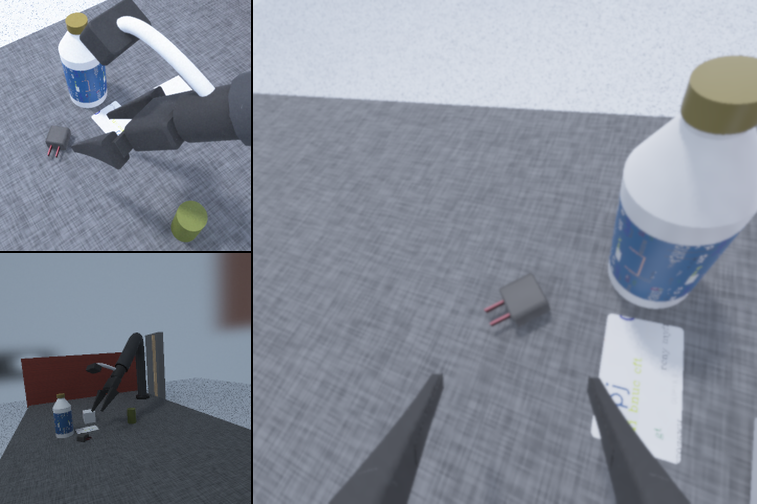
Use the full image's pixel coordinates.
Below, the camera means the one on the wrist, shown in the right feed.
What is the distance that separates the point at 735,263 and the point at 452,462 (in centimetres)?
26.0

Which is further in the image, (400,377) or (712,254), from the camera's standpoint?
(400,377)

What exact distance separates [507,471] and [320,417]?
0.157m

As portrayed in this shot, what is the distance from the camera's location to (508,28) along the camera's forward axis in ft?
6.344

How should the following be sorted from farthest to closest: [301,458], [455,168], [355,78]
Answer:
[355,78] → [455,168] → [301,458]

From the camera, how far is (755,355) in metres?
0.192

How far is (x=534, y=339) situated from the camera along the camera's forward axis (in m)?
0.233

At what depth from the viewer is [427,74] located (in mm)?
1859

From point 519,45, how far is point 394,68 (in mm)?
854

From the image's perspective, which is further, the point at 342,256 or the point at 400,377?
the point at 342,256

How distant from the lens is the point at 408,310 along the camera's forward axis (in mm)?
272

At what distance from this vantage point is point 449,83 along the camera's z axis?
1749mm

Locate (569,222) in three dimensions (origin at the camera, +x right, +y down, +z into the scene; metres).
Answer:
(0.063, -0.029, 0.280)

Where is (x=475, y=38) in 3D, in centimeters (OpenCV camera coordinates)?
(-19.5, -142.3, 196.6)

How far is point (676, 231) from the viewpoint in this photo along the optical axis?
13.7 centimetres

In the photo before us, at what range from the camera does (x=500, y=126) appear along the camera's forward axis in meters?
0.376

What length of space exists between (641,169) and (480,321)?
17.3 centimetres

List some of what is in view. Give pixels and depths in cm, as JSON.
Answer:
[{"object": "plug", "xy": [522, 301], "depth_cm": 22.7}, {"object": "bottle", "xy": [693, 183], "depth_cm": 12.2}, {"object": "card", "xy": [646, 380], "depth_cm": 20.0}]
